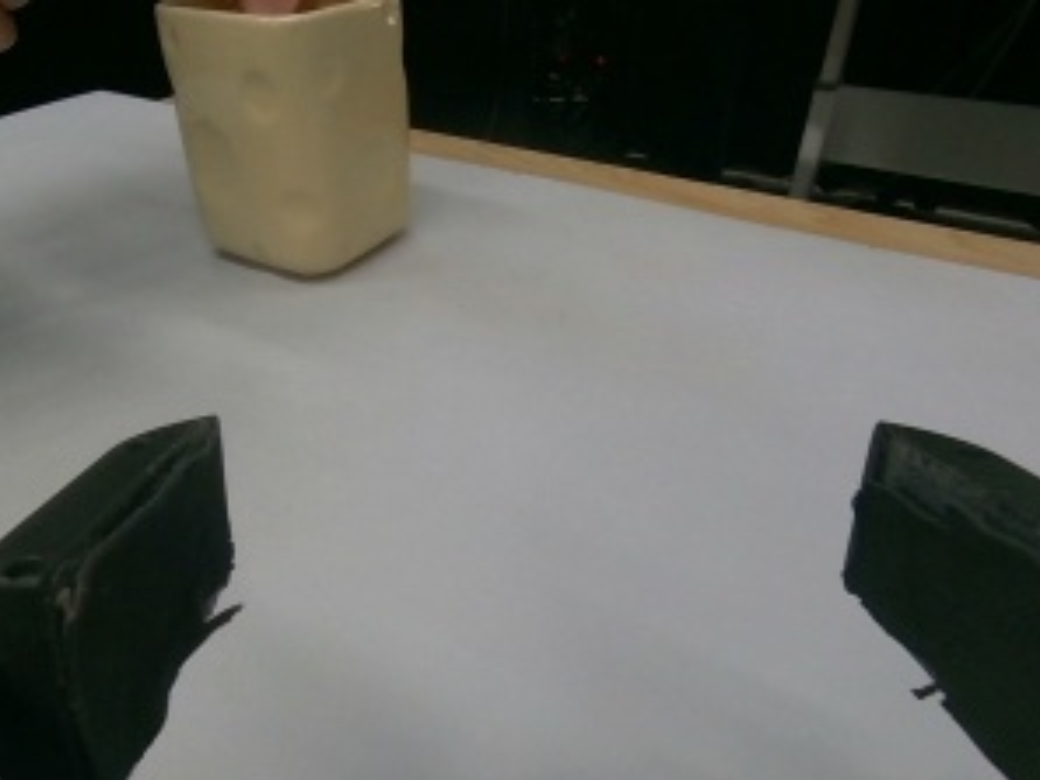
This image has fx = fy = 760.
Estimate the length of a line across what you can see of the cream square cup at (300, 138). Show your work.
Real span ≈ 9.8 cm
Edge pixels: (183, 138), (407, 138)
Apparent span = 407 − 183 = 224 px
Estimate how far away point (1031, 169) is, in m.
1.39
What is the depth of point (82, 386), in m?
0.29
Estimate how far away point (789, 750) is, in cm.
16.8
